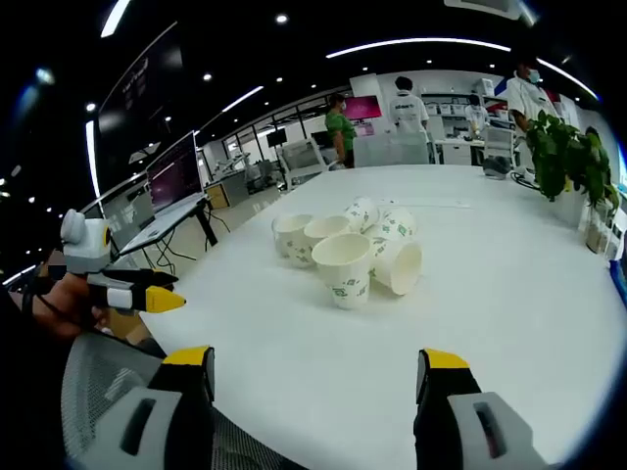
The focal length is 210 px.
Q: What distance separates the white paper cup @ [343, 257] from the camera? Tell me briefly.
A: It's roughly 0.278 metres from the lens.
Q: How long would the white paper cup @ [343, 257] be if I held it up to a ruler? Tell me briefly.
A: I'd say 0.098 metres.
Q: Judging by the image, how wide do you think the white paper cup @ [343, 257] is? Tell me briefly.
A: About 0.062 metres, judging by the image.
